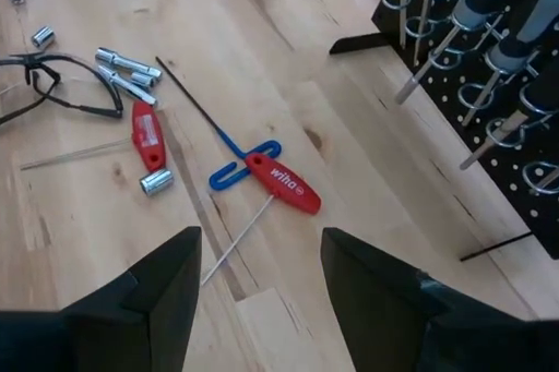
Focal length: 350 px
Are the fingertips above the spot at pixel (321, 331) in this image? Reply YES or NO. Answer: YES
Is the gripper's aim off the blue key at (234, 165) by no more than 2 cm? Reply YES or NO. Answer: NO
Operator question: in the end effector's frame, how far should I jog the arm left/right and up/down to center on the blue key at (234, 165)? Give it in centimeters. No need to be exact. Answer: 1 cm to the left, then 5 cm down
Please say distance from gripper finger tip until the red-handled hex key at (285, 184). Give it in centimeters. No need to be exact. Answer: ~20 cm
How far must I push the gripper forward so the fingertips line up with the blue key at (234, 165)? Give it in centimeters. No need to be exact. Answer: ~21 cm
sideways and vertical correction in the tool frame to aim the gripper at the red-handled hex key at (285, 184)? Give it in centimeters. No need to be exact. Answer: 4 cm to the right, then 6 cm down
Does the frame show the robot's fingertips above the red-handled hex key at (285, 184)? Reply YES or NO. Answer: NO
